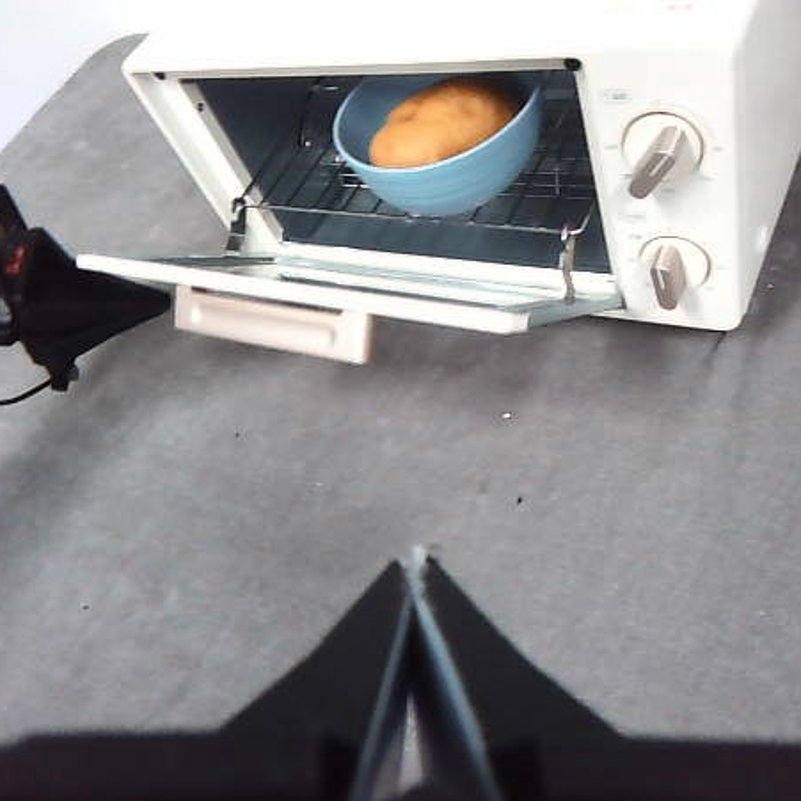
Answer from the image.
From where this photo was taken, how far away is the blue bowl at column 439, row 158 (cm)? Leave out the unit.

43

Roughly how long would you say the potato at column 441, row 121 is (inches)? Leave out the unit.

3

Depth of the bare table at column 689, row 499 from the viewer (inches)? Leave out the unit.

17

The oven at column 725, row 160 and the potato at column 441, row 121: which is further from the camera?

potato

